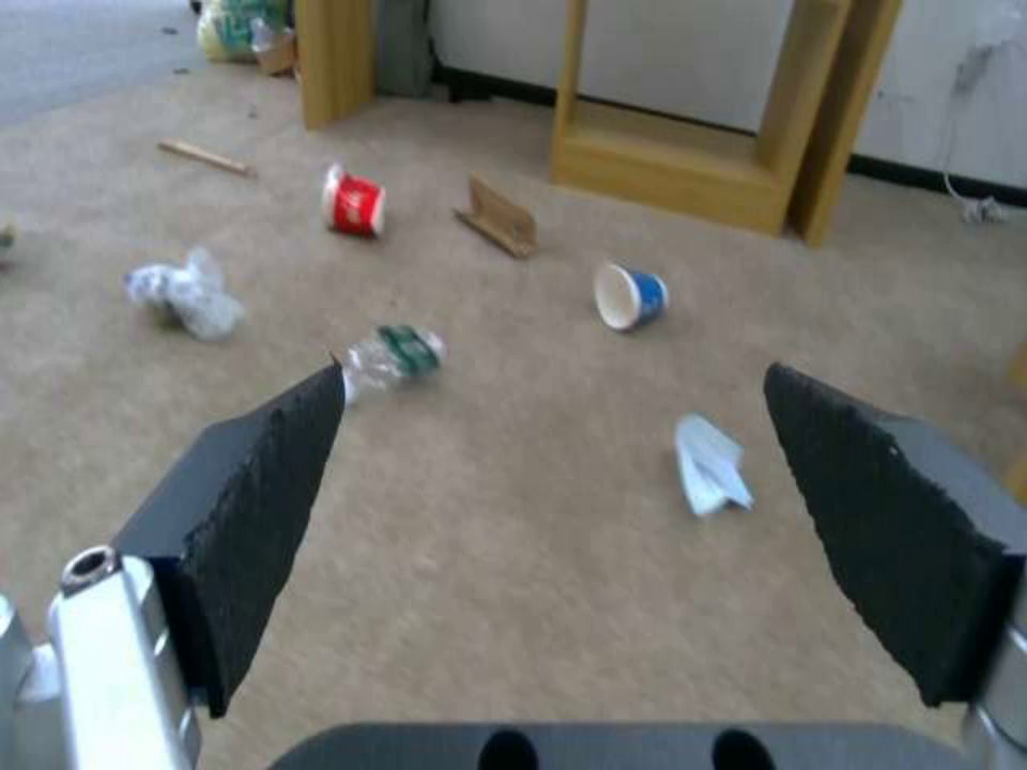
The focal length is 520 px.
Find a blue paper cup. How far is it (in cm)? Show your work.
Position in the image: (632, 297)
Opposite edges: (595, 292), (663, 310)
Span in the image = √((663 - 595)² + (310 - 292)²) = 70 px
Real span ≈ 12.1 cm
Distance from the camera = focal length × real span / span in the image = 520 × 12.1 / 70 = 89.9 cm
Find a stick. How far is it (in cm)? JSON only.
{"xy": [169, 145], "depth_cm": 117.9}
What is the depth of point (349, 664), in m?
0.460
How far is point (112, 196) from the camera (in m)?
1.011
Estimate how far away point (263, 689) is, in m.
0.438
